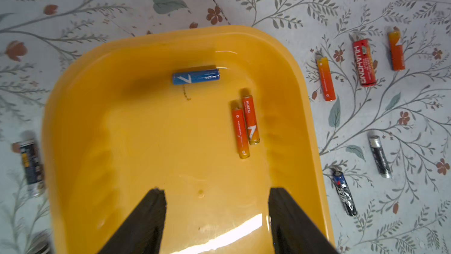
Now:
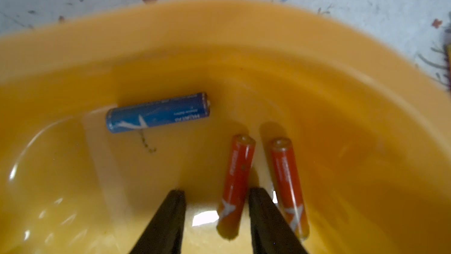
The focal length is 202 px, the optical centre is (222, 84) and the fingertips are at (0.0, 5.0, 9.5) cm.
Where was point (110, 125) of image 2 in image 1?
[173, 78]
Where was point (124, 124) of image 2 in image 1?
[181, 78]
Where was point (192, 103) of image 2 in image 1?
[214, 72]
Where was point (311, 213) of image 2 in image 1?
[261, 132]
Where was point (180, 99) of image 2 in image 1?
[207, 70]
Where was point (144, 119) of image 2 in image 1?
[191, 77]
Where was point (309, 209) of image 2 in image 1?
[260, 129]
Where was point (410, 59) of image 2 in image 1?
[303, 64]
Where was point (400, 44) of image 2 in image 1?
[299, 57]
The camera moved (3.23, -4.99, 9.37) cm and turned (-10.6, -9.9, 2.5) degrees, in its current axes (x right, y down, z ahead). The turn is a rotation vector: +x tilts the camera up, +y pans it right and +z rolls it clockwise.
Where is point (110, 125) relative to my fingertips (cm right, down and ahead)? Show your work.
In image 1: (173, 78)
Lens distortion: small
Corrected for the turn = (173, 78) rotated by (10.6, 9.9, -2.5) degrees = (207, 42)
Shift in x = 207 − 110 = 97 px
Pixels from centre = 207 − 222 = -15 px
Depth = (focal length × move right − pixels from centre × move ahead) / shift = (202 × 3.23 − (-15) × 9.37) / 97 = (652.46 − (-140.55)) / 97 = 793.01 / 97 = 8.2 cm
Right of the camera = (x − centre x) × depth / focal length = (110 − 222) × 8.2 / 202 = -4.5 cm
Down from the camera = (y − centre y) × depth / focal length = (125 − 84) × 8.2 / 202 = 1.7 cm
From the fingertips = (right, down, depth) − fingertips = (-4.5, 1.7, 8.2) − (0.0, 5.0, 9.5) = (-4.5, -3.3, -1.3) cm
Between the fingers? no
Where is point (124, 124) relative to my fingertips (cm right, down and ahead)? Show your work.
In image 1: (181, 78)
Lens distortion: small
Corrected for the turn = (181, 78) rotated by (10.6, 9.9, -2.5) degrees = (215, 41)
Shift in x = 215 − 124 = 91 px
Pixels from centre = 215 − 222 = -7 px
Depth = (focal length × move right − pixels from centre × move ahead) / shift = (202 × 3.23 − (-7) × 9.37) / 91 = (652.46 − (-65.59)) / 91 = 718.05 / 91 = 7.9 cm
Right of the camera = (x − centre x) × depth / focal length = (124 − 222) × 7.9 / 202 = -3.8 cm
Down from the camera = (y − centre y) × depth / focal length = (124 − 84) × 7.9 / 202 = 1.6 cm
From the fingertips = (right, down, depth) − fingertips = (-3.8, 1.6, 7.9) − (0.0, 5.0, 9.5) = (-3.8, -3.4, -1.6) cm
Between the fingers? no
